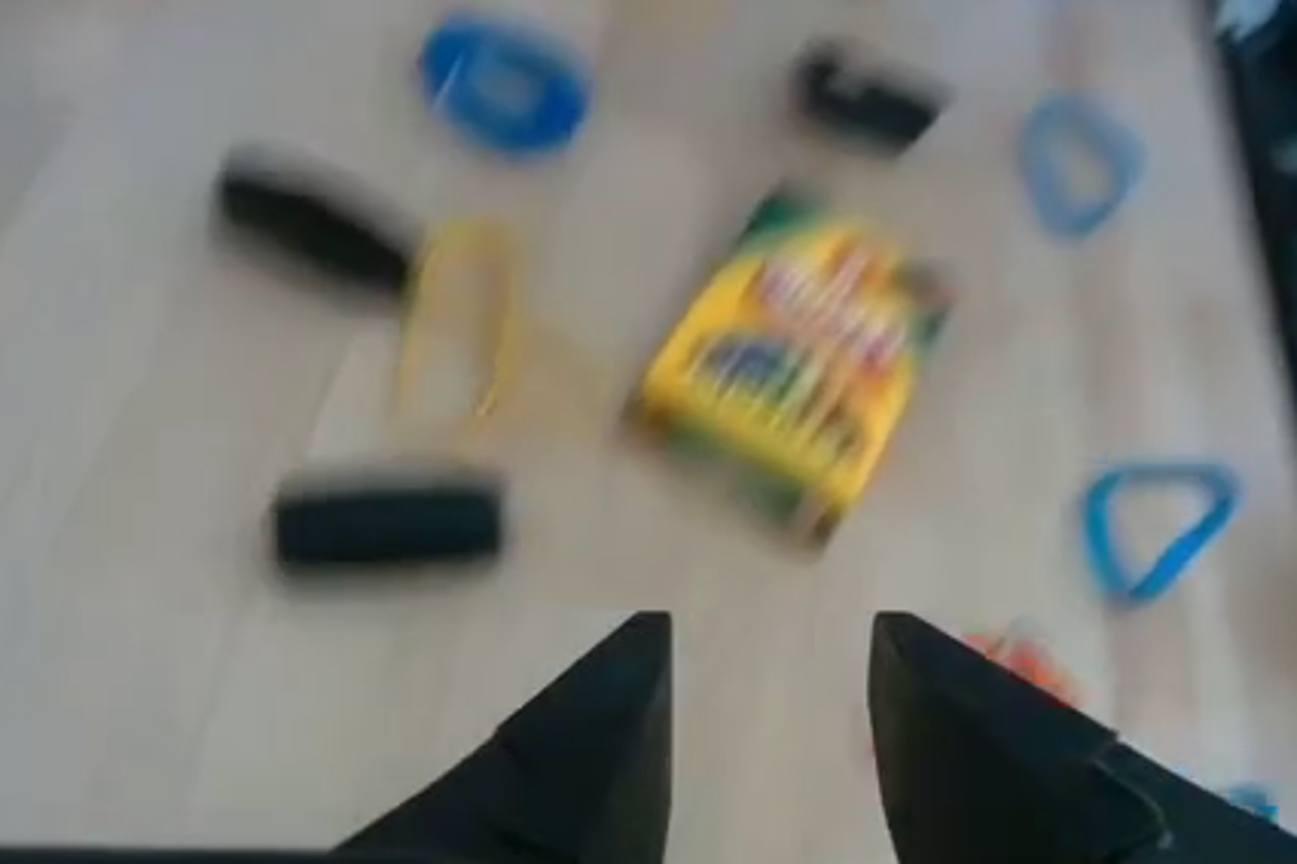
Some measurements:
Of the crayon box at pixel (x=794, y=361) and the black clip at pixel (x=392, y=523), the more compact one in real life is the black clip.
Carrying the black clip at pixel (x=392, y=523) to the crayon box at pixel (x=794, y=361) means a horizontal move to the right in the frame.
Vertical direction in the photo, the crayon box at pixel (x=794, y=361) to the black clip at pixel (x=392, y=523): down.
